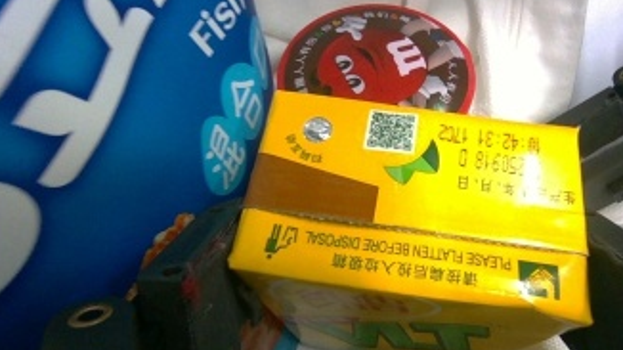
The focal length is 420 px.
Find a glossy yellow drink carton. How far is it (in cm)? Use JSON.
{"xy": [411, 249], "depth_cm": 6.9}
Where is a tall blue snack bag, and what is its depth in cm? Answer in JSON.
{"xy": [113, 83], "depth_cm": 6.2}
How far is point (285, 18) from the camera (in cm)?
17.9
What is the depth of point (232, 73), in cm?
8.8
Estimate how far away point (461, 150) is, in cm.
7.5
